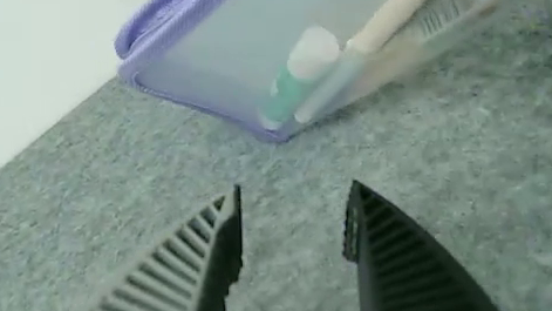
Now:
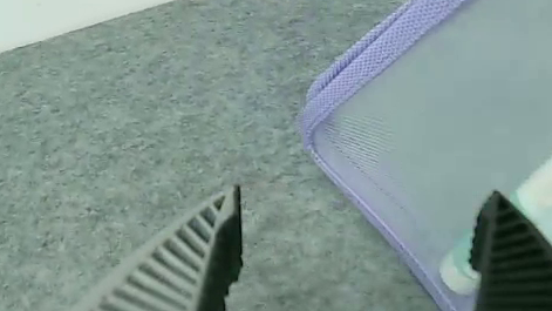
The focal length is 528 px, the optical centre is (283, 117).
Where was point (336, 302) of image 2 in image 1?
[346, 307]
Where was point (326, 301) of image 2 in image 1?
[335, 310]
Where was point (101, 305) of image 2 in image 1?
on the gripper
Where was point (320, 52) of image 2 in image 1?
hidden
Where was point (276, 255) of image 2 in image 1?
[273, 283]
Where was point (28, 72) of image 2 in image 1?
[1, 197]
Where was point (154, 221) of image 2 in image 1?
hidden
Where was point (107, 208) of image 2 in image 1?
hidden
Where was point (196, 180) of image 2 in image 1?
hidden
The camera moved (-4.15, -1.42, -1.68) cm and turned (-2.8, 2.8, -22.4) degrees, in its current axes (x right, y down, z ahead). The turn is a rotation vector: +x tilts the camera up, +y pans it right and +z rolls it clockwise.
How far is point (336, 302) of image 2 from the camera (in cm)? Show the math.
Match in image 1: (346, 307)
Lens distortion: small
With the camera's turn undone = (346, 307) rotated by (2.8, -2.8, 22.4) degrees = (249, 283)
Shift in x = 249 − 336 = -87 px
Pixels from centre = 249 − 283 = -34 px
Depth = (focal length × move right − pixels from centre × move ahead) / shift = (528 × (-4.15) − (-34) × (-1.68)) / (-87) = (-2191.2 − 57.12) / (-87) = -2248.32 / (-87) = 25.8 cm
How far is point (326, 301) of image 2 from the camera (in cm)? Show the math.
Match in image 1: (335, 310)
Lens distortion: small
With the camera's turn undone = (335, 310) rotated by (2.8, -2.8, 22.4) degrees = (238, 282)
Shift in x = 238 − 326 = -88 px
Pixels from centre = 238 − 283 = -45 px
Depth = (focal length × move right − pixels from centre × move ahead) / shift = (528 × (-4.15) − (-45) × (-1.68)) / (-88) = (-2191.2 − 75.6) / (-88) = -2266.8 / (-88) = 25.8 cm
